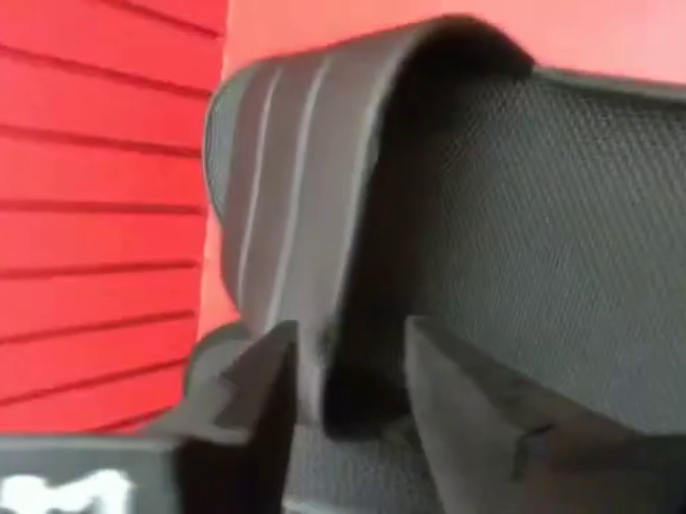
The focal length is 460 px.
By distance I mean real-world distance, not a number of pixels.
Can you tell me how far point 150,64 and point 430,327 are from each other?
188 mm

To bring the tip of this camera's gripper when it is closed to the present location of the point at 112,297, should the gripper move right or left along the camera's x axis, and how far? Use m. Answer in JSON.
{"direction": "left", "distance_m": 0.110}

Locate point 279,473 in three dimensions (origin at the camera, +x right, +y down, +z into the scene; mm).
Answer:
(-11, 36, 76)

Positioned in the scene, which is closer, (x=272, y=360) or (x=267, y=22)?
(x=272, y=360)

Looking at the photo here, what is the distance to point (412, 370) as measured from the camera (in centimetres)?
10.1

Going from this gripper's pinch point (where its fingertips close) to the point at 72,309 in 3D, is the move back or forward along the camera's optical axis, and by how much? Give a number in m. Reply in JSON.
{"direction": "forward", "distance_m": 0.084}

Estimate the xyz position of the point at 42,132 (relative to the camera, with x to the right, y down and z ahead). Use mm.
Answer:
(-124, -52, 179)

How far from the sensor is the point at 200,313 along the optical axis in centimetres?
24.3

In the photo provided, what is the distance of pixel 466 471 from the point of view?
75mm

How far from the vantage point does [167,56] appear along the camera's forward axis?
0.216 m

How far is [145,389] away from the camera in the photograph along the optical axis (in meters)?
0.221

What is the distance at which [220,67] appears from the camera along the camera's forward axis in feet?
0.784

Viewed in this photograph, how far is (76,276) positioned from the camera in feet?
0.637

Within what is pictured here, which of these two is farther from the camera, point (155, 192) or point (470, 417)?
point (155, 192)

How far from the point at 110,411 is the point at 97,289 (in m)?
0.059

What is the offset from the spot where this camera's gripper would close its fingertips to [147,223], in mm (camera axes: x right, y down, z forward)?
(-96, -36, 107)

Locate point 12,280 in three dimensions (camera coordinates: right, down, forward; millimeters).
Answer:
(-134, 10, 175)

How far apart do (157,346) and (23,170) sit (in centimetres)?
10.1

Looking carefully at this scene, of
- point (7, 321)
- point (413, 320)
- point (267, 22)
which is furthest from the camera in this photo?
point (267, 22)

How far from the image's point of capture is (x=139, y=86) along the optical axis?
20.8cm

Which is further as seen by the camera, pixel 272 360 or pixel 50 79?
pixel 50 79

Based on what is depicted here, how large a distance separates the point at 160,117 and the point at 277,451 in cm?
19.0

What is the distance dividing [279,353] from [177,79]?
18.7 cm

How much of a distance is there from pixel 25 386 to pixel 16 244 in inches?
2.33

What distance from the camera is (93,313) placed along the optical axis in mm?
201

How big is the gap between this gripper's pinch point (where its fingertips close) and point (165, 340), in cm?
15.3

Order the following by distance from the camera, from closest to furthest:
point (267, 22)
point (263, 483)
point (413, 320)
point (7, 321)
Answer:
point (263, 483), point (413, 320), point (7, 321), point (267, 22)
